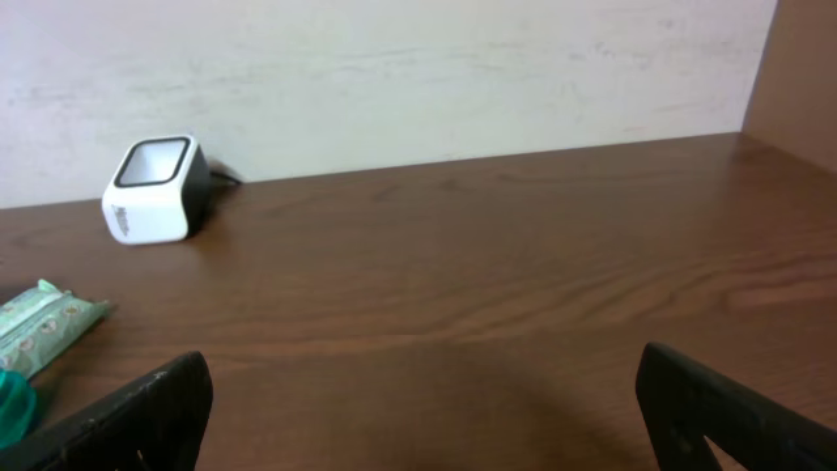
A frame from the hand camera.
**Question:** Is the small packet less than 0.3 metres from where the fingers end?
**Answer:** nope

